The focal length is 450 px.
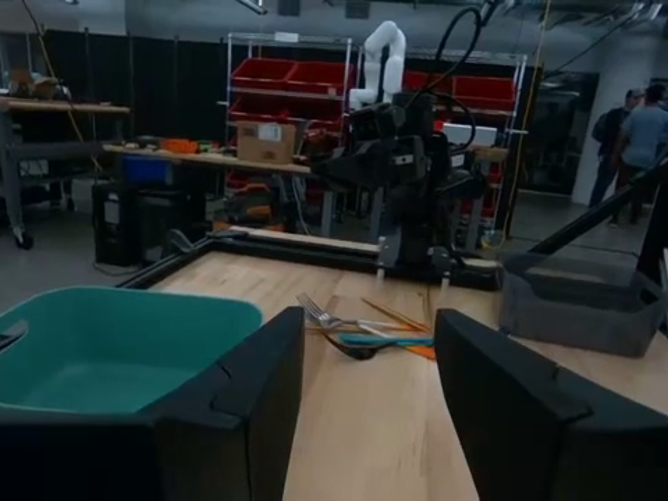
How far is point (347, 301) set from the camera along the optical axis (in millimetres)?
652

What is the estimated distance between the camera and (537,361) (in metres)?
0.08

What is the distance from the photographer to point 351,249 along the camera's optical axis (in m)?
0.85

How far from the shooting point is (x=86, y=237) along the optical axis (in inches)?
143.86

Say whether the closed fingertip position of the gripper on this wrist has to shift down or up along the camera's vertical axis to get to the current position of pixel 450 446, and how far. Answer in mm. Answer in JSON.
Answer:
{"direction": "down", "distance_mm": 143}

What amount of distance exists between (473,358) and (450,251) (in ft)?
2.35

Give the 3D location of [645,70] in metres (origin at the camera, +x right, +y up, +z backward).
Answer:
(3.289, 1.905, -4.721)

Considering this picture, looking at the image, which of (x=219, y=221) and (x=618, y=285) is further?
(x=219, y=221)

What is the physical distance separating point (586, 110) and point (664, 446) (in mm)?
5803

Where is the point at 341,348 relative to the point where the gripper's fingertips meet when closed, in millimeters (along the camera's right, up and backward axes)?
(-2, -89, -392)

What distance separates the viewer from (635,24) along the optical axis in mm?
4669

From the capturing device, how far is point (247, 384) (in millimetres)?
67

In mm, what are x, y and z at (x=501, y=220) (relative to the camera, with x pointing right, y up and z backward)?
(1585, 282, -4250)

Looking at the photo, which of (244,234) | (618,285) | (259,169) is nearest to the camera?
(618,285)

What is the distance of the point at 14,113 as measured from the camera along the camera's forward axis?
336.7cm

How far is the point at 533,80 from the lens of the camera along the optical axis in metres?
4.28

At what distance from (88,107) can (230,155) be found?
59.81 inches

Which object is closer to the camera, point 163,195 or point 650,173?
point 650,173

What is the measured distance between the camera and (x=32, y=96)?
3.53 m

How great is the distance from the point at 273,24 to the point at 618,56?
3717 mm

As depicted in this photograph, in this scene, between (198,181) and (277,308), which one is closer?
(277,308)

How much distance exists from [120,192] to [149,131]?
1878mm

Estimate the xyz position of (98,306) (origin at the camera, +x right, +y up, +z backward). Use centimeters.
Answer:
(-22.0, -5.3, -41.9)

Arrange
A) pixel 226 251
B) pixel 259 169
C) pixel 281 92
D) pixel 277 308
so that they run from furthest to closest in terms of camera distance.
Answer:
pixel 281 92 → pixel 259 169 → pixel 226 251 → pixel 277 308

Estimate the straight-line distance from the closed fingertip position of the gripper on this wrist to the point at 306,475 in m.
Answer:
0.26

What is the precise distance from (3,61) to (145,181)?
101.31 inches

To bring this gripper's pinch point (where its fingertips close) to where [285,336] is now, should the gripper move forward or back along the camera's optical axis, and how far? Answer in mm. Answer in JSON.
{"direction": "back", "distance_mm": 22}
